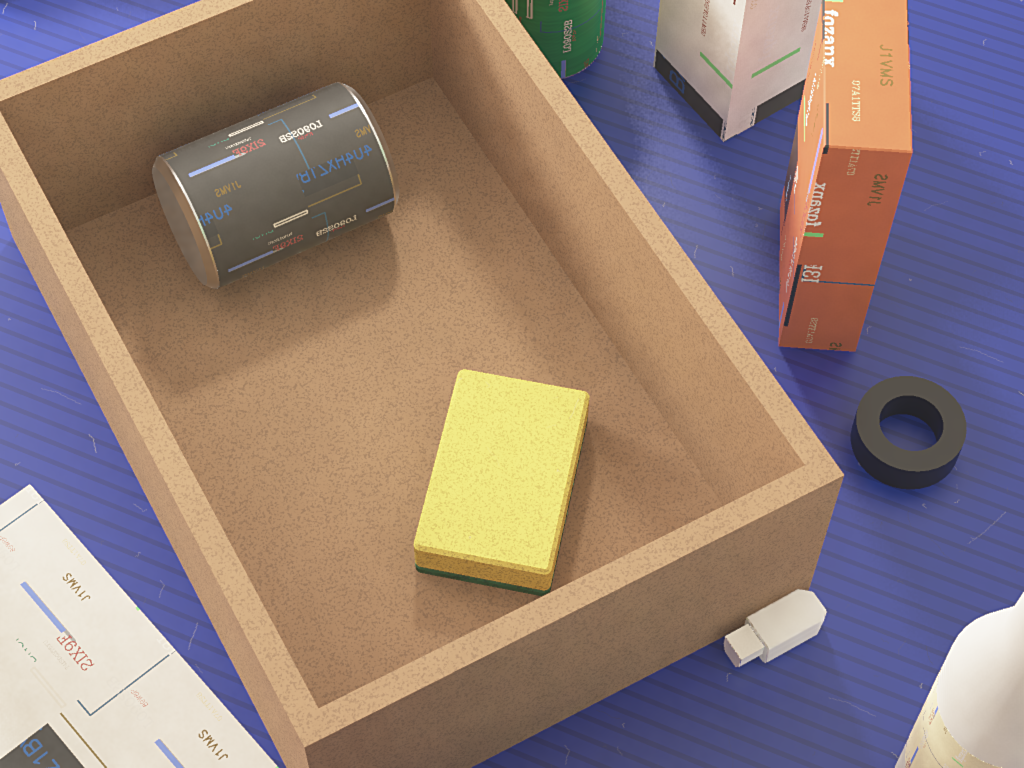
How far is the box at (844, 172) away from the plug at (776, 628)? In centimeters, please. Return JSON.
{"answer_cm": 21.5}
How far is the sponge at (502, 483) away from pixel (527, 510)? In centimeters, please. Return JSON.
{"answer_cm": 1.9}
How far is pixel (74, 239) away from pixel (166, 700)? In centimeters, please. Return JSON.
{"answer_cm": 27.1}
How far is pixel (844, 127) away from pixel (645, 462)? In centimeters, please. Return JSON.
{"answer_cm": 20.3}
How far is pixel (111, 114) away from pixel (320, 311)? In centimeters, please. Return JSON.
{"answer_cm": 14.6}
the depth at pixel (166, 700)? In centimeters, please. Return JSON.
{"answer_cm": 96.2}
